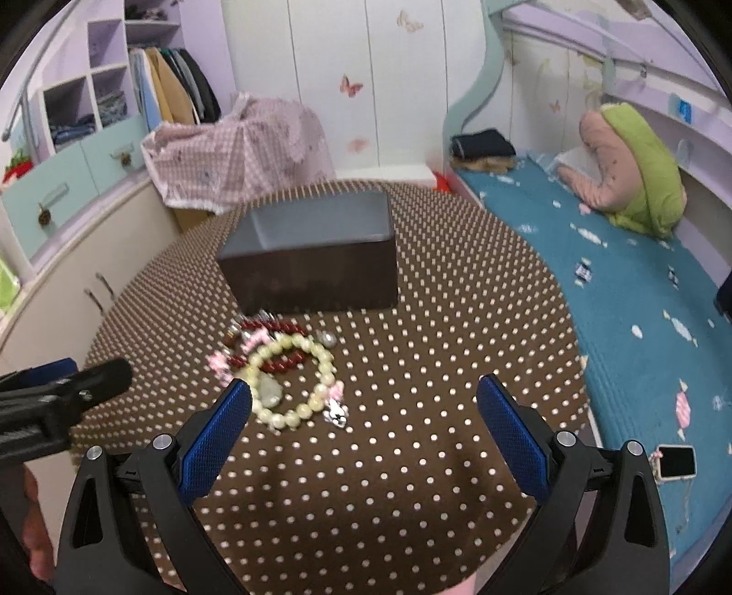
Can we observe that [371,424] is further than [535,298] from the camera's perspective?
No

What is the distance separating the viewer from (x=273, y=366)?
0.658 feet

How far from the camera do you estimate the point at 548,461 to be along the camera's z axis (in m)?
0.057

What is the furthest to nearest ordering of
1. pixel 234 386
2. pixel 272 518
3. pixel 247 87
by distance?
pixel 247 87 → pixel 272 518 → pixel 234 386

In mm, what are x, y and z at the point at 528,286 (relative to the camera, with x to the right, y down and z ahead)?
(160, -18, 237)

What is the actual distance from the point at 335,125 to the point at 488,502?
167.2 centimetres

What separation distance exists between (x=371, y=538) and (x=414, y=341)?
0.463ft

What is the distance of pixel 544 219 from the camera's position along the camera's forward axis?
0.868m

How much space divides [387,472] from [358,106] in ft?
5.358

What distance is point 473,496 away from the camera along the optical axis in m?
0.123

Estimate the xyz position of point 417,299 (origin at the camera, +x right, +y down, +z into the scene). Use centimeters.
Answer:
(4.8, -0.5, 24.3)

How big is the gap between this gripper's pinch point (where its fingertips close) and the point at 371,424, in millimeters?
55

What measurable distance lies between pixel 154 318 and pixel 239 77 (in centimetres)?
157.4

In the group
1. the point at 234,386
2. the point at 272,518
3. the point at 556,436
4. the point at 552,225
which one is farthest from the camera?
the point at 552,225

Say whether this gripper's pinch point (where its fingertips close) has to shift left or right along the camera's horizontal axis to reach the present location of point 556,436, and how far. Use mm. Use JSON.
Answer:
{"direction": "right", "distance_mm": 58}

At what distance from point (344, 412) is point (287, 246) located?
0.122 m

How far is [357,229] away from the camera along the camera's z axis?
20.4 centimetres

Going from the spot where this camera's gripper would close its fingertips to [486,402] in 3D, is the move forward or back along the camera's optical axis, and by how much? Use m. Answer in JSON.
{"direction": "back", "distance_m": 0.029}

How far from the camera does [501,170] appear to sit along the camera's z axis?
120.1 cm

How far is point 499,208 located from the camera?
940 mm

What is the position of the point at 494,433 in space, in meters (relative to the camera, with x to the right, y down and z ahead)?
(0.050, 0.049, 0.091)

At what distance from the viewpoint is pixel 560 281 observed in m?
0.630

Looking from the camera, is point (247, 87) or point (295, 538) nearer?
point (295, 538)

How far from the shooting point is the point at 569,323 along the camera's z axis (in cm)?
19.5

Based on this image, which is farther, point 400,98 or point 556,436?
point 400,98

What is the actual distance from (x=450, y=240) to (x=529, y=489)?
0.277m

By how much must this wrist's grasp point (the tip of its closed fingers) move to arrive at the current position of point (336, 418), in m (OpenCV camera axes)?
(-0.017, 0.035, 0.038)
